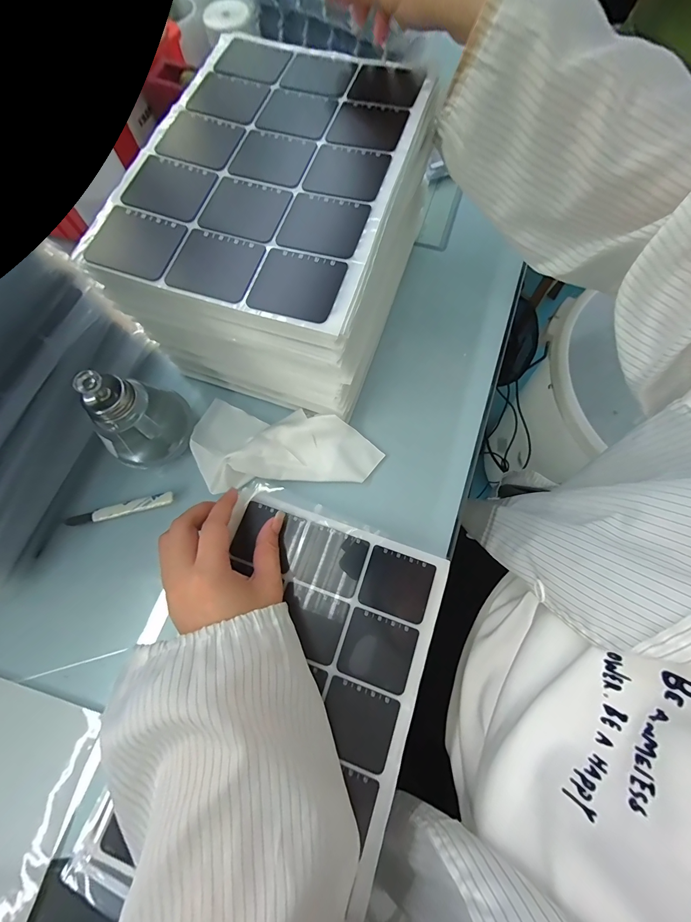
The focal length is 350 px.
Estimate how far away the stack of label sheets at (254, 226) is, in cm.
32.7
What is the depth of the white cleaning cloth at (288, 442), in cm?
33.0
